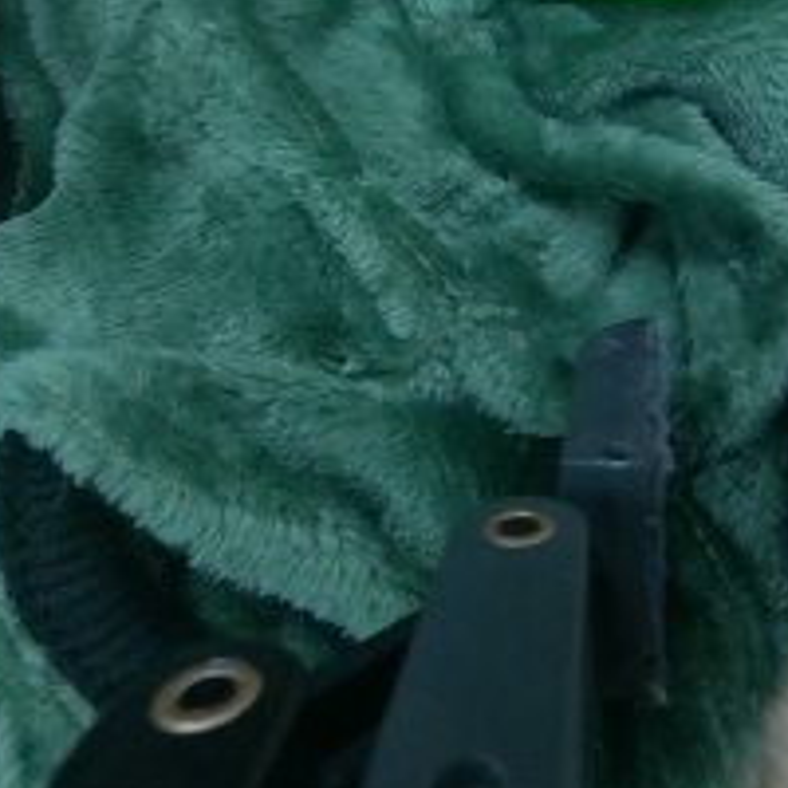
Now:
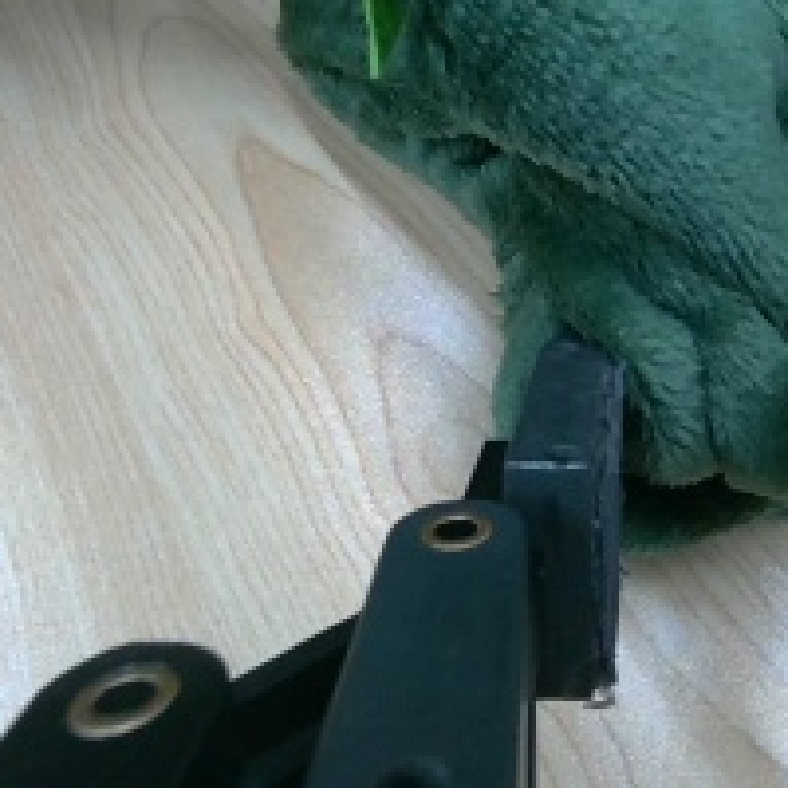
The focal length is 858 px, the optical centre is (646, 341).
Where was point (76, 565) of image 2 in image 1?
out of view
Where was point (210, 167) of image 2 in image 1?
out of view
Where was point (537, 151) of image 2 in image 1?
moved
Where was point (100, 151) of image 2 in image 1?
out of view
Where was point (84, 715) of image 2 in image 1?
on the gripper
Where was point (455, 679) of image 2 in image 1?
on the gripper
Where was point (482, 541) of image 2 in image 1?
on the gripper
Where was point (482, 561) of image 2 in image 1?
on the gripper
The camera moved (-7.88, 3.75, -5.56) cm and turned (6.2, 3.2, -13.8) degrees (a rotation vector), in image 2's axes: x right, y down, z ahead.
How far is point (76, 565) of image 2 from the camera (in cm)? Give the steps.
Same point in image 1: out of view, so can't triangulate
Estimated depth ≈ 13.4 cm
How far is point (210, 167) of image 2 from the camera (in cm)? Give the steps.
Same point in image 1: out of view, so can't triangulate
Estimated depth ≈ 17.0 cm
